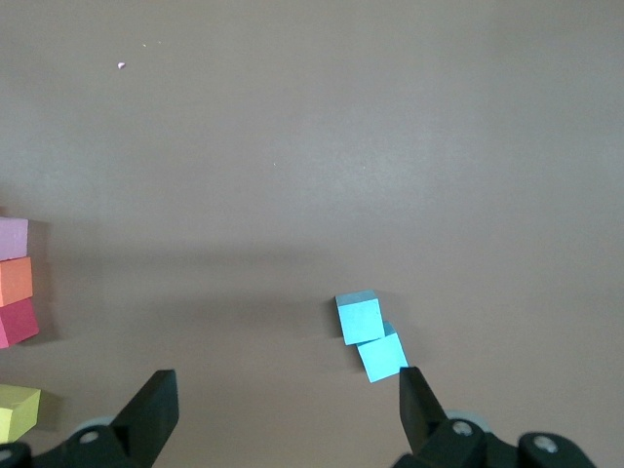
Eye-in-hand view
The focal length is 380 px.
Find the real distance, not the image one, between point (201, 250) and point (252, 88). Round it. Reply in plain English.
My estimate is 26 cm.
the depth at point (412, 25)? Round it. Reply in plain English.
Depth: 56 cm.
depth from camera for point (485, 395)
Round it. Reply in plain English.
Approximately 61 cm.
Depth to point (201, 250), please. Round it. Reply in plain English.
That's 59 cm.
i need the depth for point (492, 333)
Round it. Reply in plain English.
The camera is 60 cm from point (492, 333).
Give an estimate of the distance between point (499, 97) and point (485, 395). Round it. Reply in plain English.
Roughly 47 cm in a straight line.
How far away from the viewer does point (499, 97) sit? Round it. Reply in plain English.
That's 57 cm.
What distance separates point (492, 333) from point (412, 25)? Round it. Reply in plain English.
Close to 49 cm.
